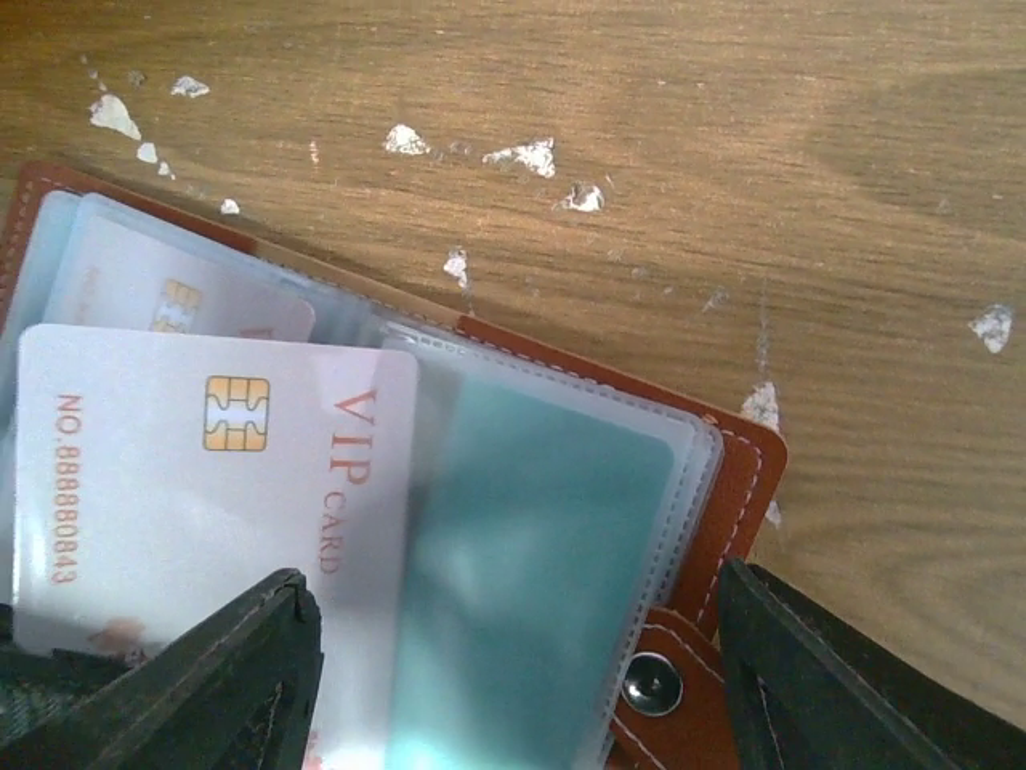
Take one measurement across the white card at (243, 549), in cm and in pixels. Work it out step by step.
Actual span ~ 5.5 cm
Edges: (16, 532), (402, 562)
Span in the image = sqrt((402 - 16)**2 + (562 - 532)**2) = 387 px
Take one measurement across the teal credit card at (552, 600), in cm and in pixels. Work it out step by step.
Actual span ~ 3.5 cm
Edges: (408, 568), (633, 618)
Span in the image = sqrt((633 - 408)**2 + (618 - 568)**2) = 230 px
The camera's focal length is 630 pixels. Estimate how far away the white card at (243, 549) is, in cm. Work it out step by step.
Distance = focal length * actual span / span in the image = 630 * 5.5 / 387 = 9.0 cm
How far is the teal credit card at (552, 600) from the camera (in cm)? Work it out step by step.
Distance = focal length * actual span / span in the image = 630 * 3.5 / 230 = 9.6 cm
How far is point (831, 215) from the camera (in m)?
0.099
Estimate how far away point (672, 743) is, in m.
0.094
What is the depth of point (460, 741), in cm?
9.8
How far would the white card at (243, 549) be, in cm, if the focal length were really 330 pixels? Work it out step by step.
Distance = focal length * actual span / span in the image = 330 * 5.5 / 387 = 4.7 cm
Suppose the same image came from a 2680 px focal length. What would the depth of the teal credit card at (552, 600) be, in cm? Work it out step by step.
Distance = focal length * actual span / span in the image = 2680 * 3.5 / 230 = 40.8 cm
